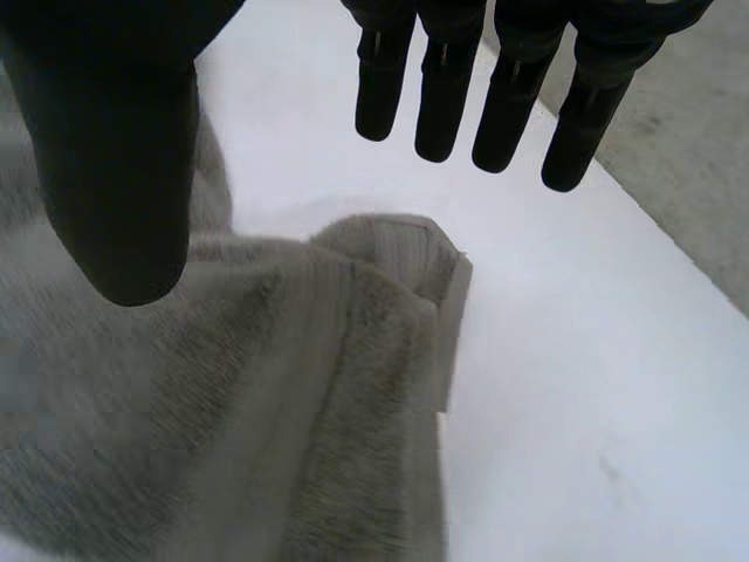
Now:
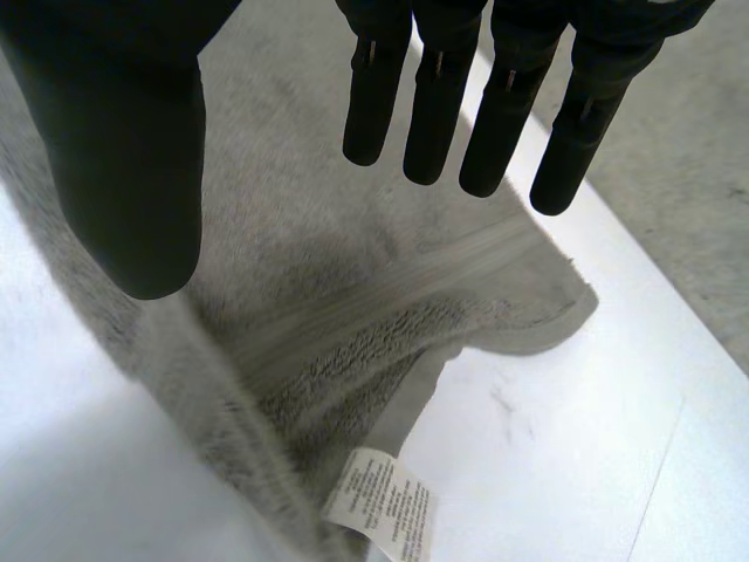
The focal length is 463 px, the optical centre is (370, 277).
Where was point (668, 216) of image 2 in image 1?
[741, 247]
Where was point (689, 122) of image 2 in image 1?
out of view
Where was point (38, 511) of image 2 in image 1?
out of view
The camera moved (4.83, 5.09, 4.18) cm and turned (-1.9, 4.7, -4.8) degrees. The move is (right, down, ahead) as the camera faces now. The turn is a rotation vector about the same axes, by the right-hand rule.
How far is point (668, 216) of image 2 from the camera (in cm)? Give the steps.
In image 1: (741, 247)
Lens distortion: small
Corrected for the turn = (741, 247) rotated by (1.9, -4.7, 4.8) degrees = (685, 262)
Disparity in y = 262 - 216 = 46 px
Pixels from centre = 262 - 277 = -15 px
Depth = (focal length × move down - pixels from centre × move ahead) / disparity = (463 × 5.09 - (-15) × 4.18) / 46 = (2356.67 - (-62.7)) / 46 = 2419.37 / 46 = 52.6 cm
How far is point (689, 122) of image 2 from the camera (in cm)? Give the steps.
In image 1: out of view, so can't triangulate
Estimated depth ≈ 48.5 cm
